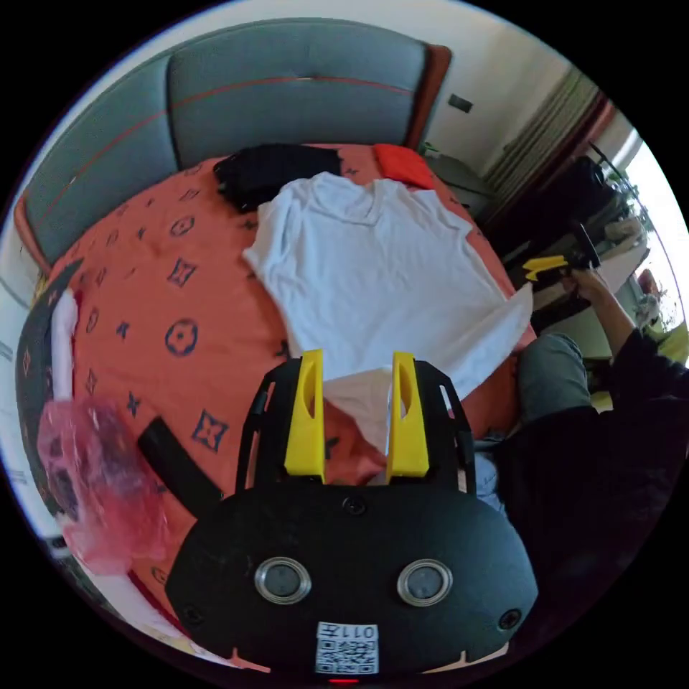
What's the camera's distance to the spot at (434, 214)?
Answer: Around 525 millimeters.
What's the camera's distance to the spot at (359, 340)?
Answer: Around 372 millimeters.
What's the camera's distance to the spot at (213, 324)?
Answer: Around 333 millimeters.
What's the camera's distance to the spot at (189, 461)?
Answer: Around 264 millimeters.
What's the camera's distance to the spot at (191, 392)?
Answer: Around 298 millimeters.
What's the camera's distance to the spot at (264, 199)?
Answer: Around 416 millimeters.
